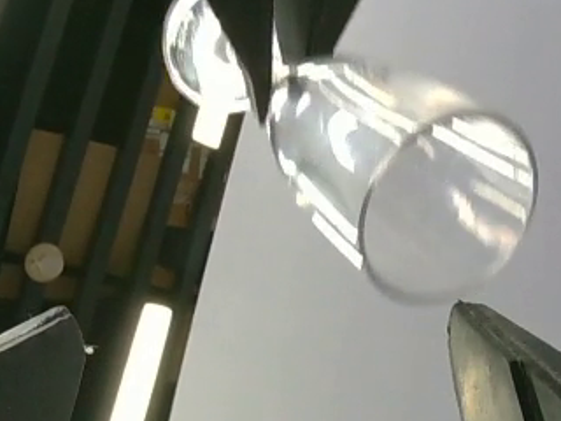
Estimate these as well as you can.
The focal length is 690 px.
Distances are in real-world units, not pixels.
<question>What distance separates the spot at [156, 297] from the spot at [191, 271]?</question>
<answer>About 13 cm.</answer>
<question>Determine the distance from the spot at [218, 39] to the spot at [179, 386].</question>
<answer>About 84 cm.</answer>
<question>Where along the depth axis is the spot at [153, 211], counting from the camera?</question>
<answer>About 192 cm.</answer>
